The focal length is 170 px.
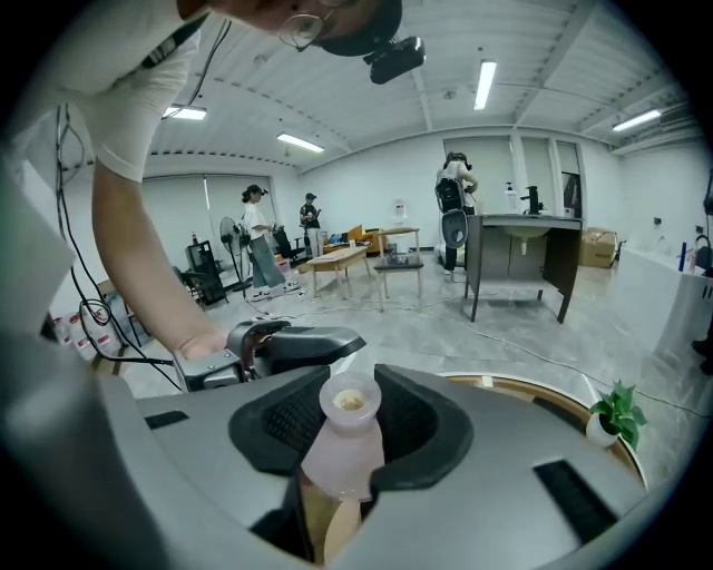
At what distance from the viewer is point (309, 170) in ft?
14.67

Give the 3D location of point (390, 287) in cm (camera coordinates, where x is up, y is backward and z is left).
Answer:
(-6.0, -199.8, -45.3)

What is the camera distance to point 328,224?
4852mm

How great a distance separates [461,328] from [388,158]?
421.3 centimetres

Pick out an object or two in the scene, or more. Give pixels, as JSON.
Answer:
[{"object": "small container", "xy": [347, 436]}]

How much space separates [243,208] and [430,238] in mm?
4642

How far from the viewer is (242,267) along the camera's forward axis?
10.539 feet

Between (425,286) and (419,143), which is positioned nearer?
(425,286)

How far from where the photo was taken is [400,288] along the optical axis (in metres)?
1.93

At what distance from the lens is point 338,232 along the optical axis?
15.774 ft

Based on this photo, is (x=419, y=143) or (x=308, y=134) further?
(x=419, y=143)

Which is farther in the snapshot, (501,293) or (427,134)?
(427,134)

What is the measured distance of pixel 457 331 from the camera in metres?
1.05

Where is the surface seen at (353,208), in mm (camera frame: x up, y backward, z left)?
(2032, -4362, -19)

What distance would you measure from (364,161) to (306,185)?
1.94 metres

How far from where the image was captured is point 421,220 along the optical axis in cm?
376.4

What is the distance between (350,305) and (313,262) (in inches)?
25.14

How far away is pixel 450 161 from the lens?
1.61 meters
